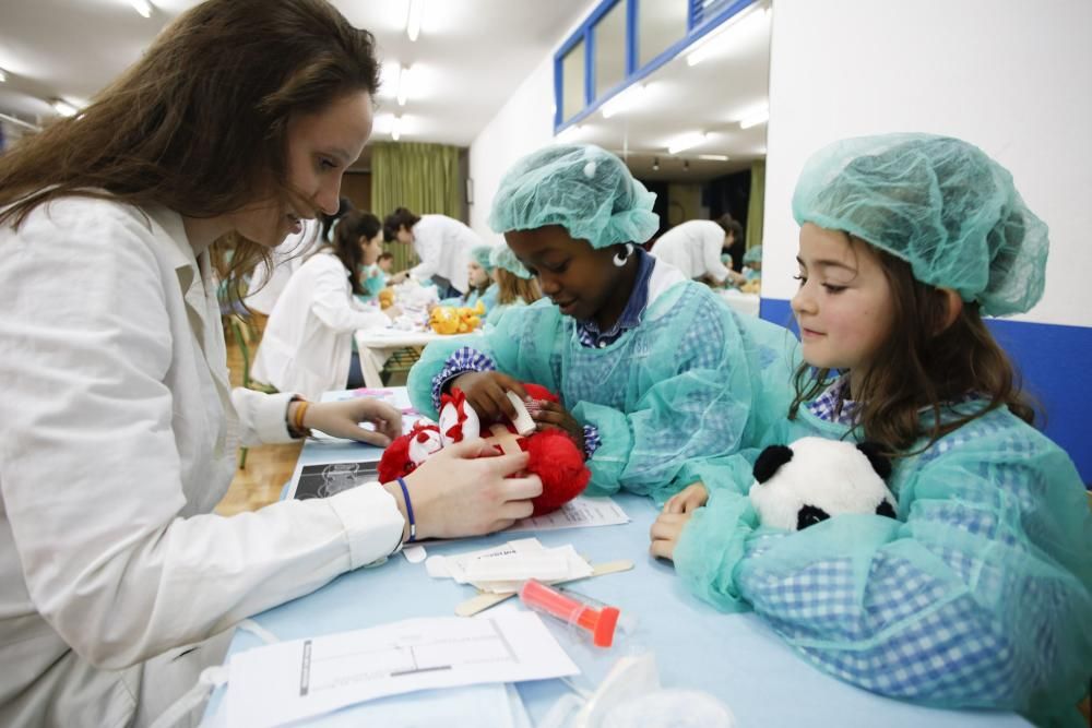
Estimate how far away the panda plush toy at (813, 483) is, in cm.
78.9
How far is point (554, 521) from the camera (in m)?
1.018
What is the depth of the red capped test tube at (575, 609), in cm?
70.9
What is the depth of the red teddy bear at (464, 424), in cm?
107.9
